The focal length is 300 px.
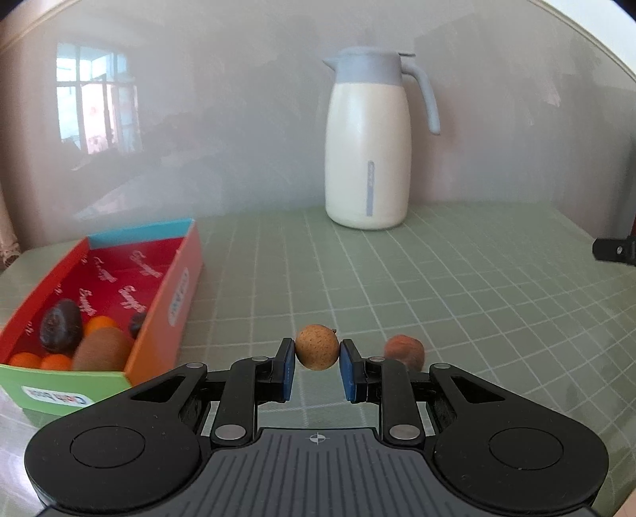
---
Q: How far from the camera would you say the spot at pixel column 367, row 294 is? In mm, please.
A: 296
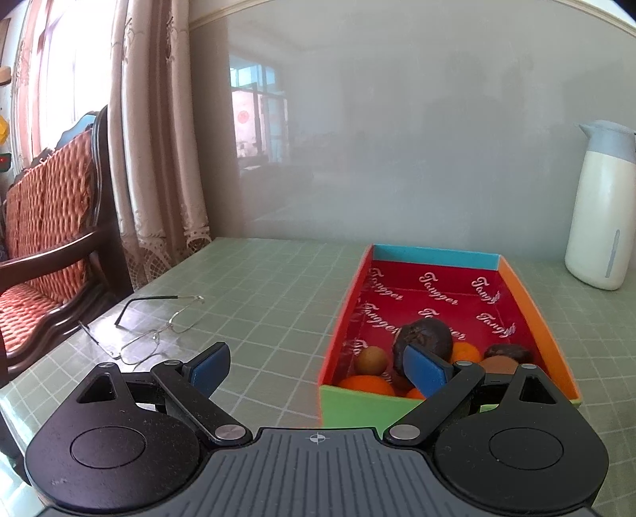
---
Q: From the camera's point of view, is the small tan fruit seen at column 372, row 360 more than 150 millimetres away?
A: Yes
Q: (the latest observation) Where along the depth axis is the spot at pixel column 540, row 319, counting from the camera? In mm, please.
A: 196
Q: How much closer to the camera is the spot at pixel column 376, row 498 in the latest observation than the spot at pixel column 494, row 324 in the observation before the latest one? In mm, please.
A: 206
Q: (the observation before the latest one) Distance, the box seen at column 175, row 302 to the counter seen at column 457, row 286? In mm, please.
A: 283
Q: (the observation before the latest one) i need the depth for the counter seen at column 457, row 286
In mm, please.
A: 303
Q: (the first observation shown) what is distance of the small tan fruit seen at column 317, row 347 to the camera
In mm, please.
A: 130
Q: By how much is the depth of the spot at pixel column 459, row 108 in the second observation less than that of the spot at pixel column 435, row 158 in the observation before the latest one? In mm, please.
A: 97
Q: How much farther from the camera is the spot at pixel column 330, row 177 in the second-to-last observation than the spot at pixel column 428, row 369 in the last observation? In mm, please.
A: 304
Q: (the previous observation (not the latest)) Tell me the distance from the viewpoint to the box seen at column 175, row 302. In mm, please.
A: 230
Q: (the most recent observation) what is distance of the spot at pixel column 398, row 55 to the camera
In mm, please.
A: 407
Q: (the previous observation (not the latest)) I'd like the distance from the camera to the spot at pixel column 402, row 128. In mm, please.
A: 368
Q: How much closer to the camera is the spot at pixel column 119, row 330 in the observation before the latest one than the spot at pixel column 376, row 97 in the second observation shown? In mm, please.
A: 269
